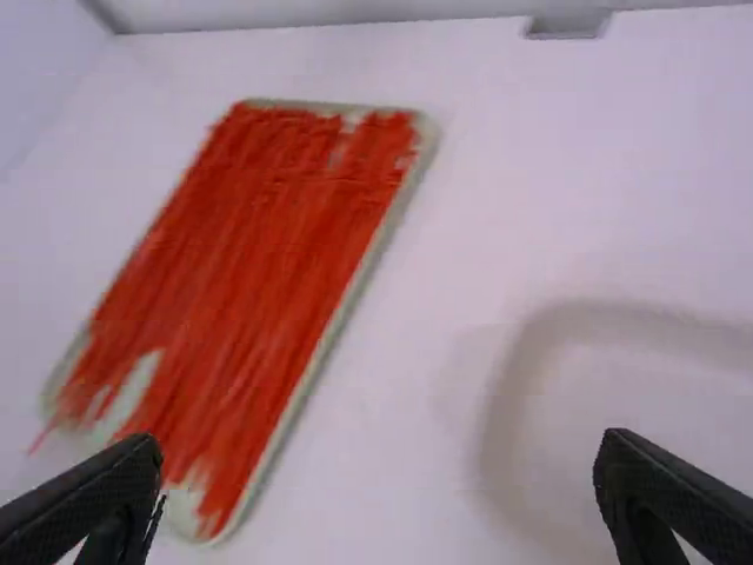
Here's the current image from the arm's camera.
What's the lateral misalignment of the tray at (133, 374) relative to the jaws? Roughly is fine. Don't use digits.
Left twenty-one centimetres
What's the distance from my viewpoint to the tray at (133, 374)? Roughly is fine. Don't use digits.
Forty centimetres
